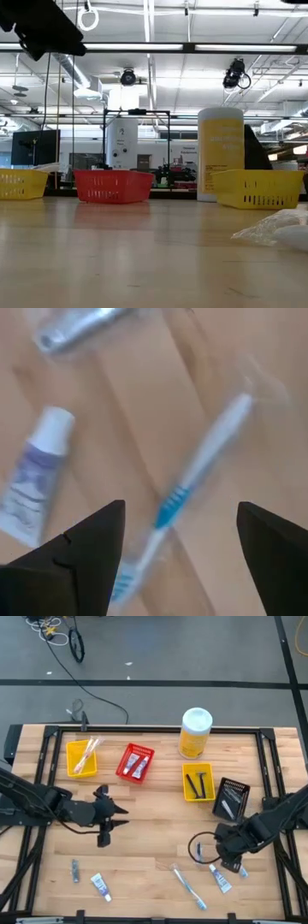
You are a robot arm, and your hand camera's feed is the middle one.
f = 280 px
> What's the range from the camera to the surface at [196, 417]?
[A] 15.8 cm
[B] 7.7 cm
[A]
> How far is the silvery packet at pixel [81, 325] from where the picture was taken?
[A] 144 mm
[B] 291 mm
[A]
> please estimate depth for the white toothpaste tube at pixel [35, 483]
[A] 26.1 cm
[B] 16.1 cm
[B]
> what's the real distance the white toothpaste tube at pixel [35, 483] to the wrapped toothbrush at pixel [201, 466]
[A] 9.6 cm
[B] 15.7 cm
[A]
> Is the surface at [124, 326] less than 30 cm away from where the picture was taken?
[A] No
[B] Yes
[B]
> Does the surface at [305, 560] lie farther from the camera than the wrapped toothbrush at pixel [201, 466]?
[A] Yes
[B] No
[B]
